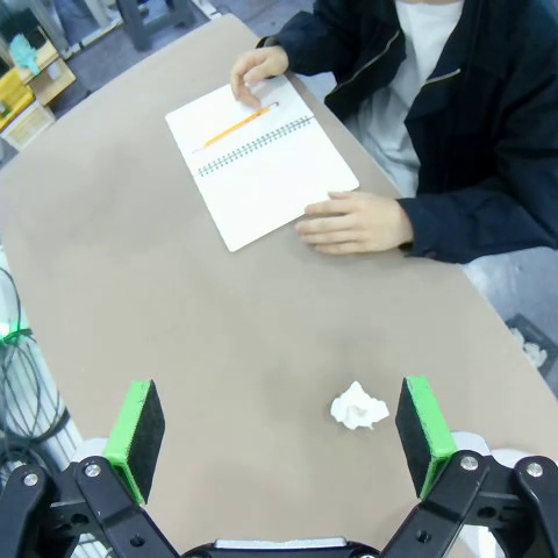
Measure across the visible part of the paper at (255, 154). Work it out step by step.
Physical size: about 20.7 cm
Opposite edges: (198, 184), (317, 122)
Size in the image = sqrt((317 - 198)^2 + (184 - 122)^2) = 134 px
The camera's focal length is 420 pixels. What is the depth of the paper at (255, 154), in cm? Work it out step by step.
Depth = focal length * physical size / size in the image = 420 * 20.7 / 134 = 64.9 cm
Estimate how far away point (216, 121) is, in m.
0.638
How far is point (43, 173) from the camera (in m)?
0.642
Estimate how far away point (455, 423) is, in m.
0.526
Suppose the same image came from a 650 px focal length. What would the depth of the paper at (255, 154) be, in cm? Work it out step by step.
Depth = focal length * physical size / size in the image = 650 * 20.7 / 134 = 100.4 cm
